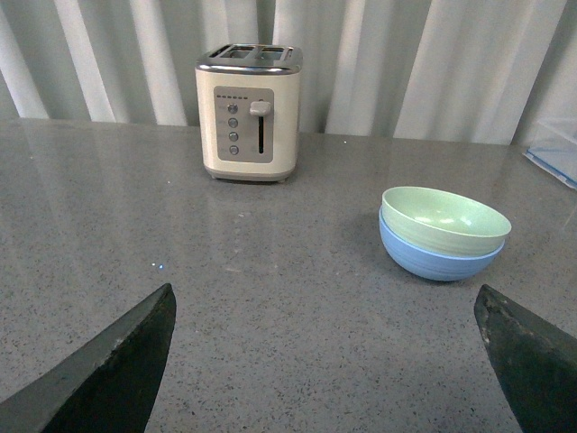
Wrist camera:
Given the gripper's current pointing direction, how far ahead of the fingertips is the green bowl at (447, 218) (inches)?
around 12.2 in
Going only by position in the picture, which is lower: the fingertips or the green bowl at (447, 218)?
the fingertips
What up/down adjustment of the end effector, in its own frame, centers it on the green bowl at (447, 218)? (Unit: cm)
down: 15.0 cm
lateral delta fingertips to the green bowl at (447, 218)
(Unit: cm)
right: 18.9 cm
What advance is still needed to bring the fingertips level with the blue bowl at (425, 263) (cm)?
around 21.5 cm
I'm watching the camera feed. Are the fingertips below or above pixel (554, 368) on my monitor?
above
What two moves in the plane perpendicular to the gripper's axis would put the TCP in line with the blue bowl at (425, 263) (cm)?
right: 13.1 cm / down: 14.9 cm
